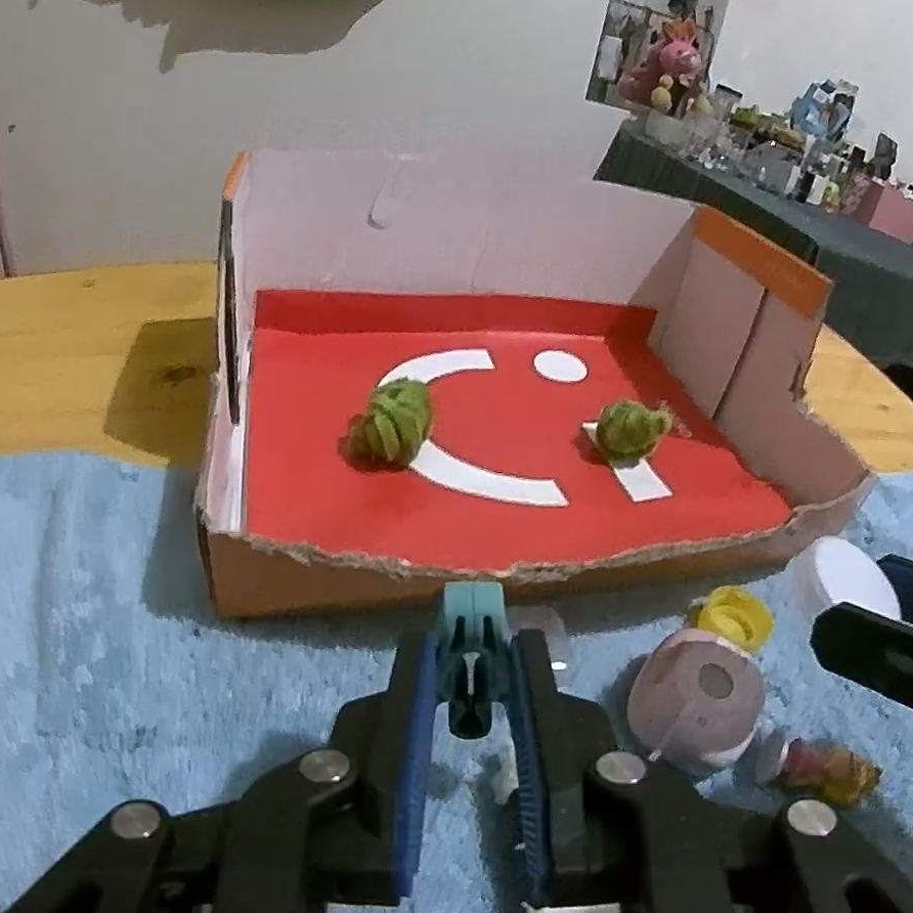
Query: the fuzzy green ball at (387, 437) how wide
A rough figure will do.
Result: Roughly 3 centimetres.
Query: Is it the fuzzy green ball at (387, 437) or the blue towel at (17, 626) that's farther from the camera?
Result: The fuzzy green ball is the more distant one.
